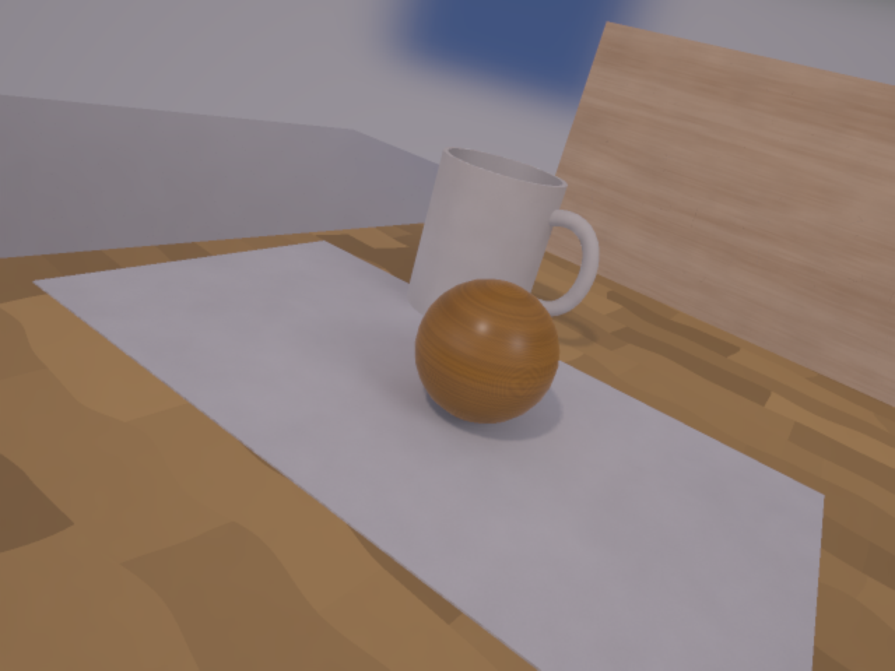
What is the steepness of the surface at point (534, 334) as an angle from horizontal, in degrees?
49°
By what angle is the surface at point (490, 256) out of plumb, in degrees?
0°
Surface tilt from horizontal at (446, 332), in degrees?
65°
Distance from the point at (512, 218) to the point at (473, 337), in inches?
4.8 in
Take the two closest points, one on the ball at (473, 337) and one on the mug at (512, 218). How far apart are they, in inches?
2.2 in
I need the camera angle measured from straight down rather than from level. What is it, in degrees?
65°
